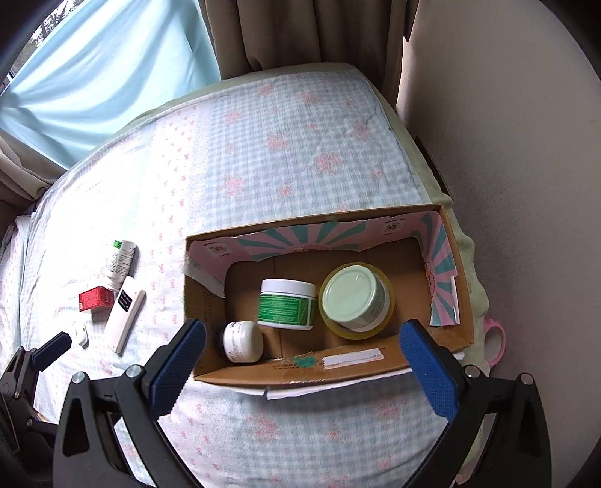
Input: Distance of point column 403, row 260 relative to point column 120, row 269 (meters)?
Output: 0.495 meters
Input: Say the depth of point column 493, row 240. (Unit: meters)
Output: 0.387 meters
Input: Give the depth of point column 145, row 127 relative to the camera. (Unit: meters)
Output: 0.479 meters
Input: Tell me the distance between the camera and point column 308, row 99. (Unit: meters)
Output: 0.432 meters
Input: Between point column 120, row 269 and point column 397, row 209, which is at greater depth?
Output: point column 120, row 269
